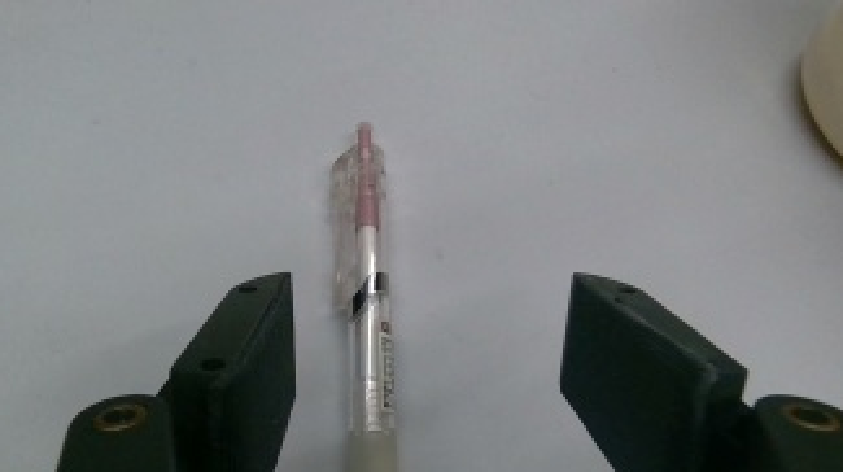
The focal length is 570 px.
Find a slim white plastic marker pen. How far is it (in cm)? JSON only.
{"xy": [359, 167], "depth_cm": 16.7}
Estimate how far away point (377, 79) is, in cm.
19.2
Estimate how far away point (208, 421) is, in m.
0.07
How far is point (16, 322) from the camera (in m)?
0.14
